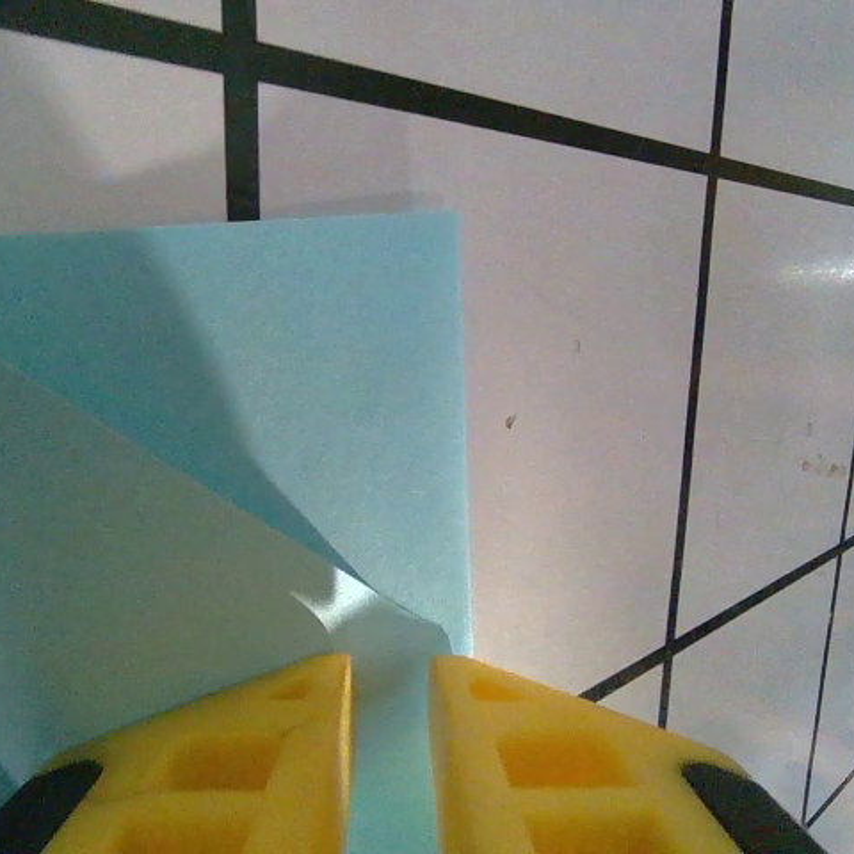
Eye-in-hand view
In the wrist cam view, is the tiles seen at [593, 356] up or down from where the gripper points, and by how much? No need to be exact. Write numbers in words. Up: three centimetres.
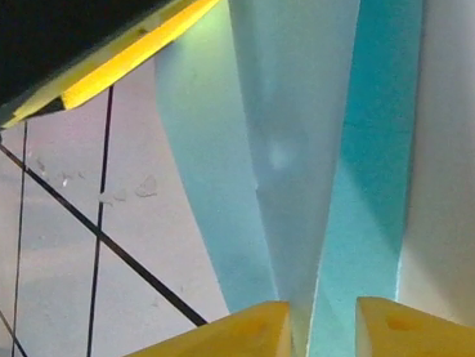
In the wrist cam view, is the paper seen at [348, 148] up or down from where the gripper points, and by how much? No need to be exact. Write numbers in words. Up: two centimetres.
